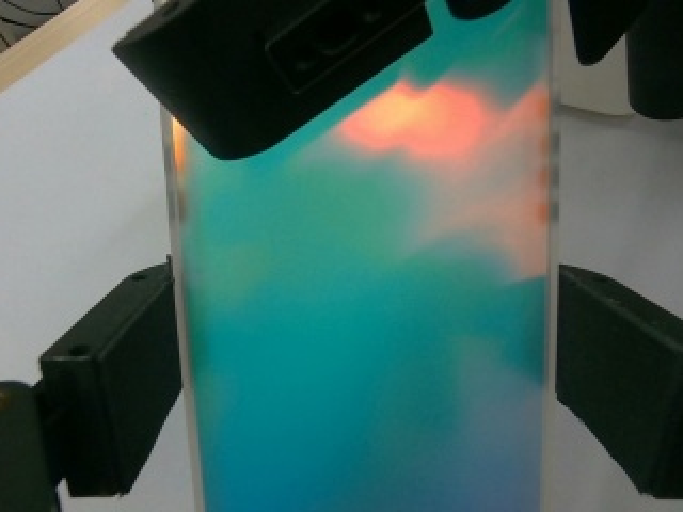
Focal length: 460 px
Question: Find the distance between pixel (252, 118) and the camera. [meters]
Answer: 0.068 meters.

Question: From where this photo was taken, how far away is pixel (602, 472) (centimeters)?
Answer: 15.7 centimeters.

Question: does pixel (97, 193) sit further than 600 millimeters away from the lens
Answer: No.

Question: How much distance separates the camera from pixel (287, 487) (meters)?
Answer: 0.079 meters.

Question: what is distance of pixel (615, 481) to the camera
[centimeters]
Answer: 15.6 centimeters.

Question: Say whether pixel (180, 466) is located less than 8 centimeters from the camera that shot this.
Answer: No.

